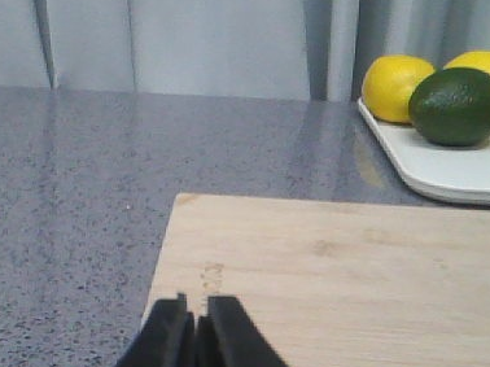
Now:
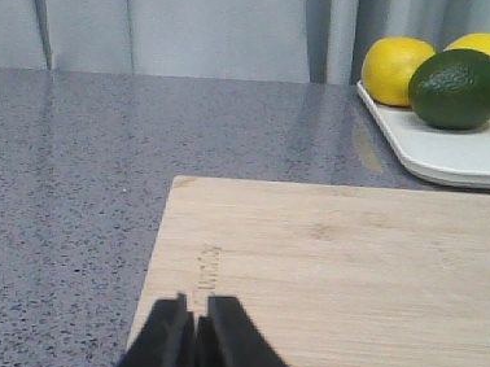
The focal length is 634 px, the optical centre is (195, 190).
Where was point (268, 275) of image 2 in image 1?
[272, 292]
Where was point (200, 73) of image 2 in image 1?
[202, 90]
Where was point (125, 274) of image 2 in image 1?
[128, 291]
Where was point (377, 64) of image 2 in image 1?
[378, 81]
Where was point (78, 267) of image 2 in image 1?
[82, 284]
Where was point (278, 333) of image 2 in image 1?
[281, 351]
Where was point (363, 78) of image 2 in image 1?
[364, 95]
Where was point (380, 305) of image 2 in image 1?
[383, 322]
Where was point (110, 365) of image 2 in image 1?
out of view
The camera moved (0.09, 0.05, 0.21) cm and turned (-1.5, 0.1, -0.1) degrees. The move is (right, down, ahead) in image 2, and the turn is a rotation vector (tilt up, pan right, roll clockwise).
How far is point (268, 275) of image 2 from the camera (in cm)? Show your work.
Match in image 1: (272, 292)
Lens distortion: small
With the camera's turn undone = (272, 292) rotated by (1.5, -0.1, 0.1) degrees = (270, 275)
Disparity in x = 270 − 268 = 2 px, too small to triangulate
Depth ≈ 28.7 cm
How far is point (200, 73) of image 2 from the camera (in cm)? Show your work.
Match in image 1: (202, 90)
Lens distortion: small
With the camera's turn undone = (202, 90) rotated by (1.5, -0.1, 0.1) degrees = (201, 73)
Disparity in x = 201 − 200 = 1 px, too small to triangulate
Depth ≈ 69.7 cm
